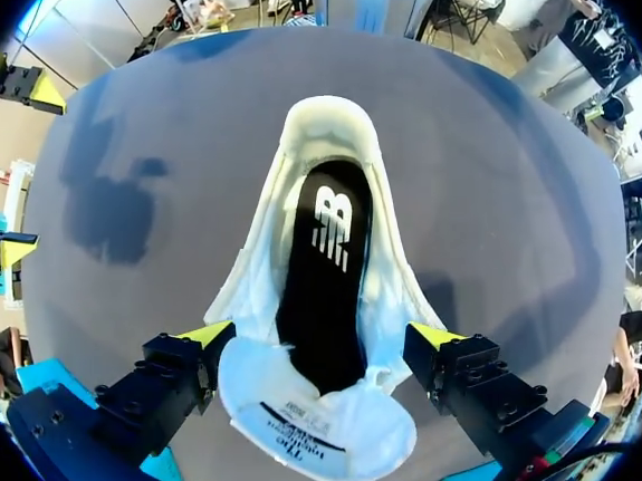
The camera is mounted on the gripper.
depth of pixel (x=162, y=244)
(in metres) Roughly 0.213 metres
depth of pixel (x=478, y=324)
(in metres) Roughly 0.198 metres
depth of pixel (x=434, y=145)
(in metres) Roughly 0.216 metres
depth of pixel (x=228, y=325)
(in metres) Roughly 0.092 metres
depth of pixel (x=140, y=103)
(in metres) Roughly 0.233 metres
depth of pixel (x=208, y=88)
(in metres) Roughly 0.229 metres
